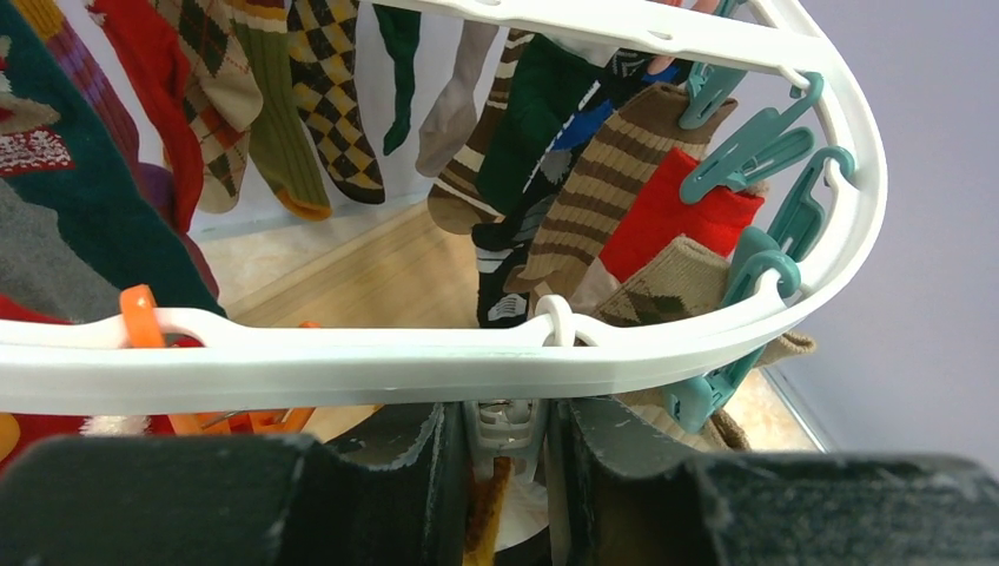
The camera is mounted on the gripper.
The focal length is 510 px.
gripper stays still: does the dark red sock at (709, 221) need to go right to line up with it? Yes or no?
Answer: no
If the gripper picked up the dark red sock at (709, 221), would it bring it closer to the camera or farther from the camera to place it at the teal clip at (795, 226)?
Answer: closer
Answer left or right: which side of the hand is the teal clip at (795, 226) on in the photo?
Answer: right
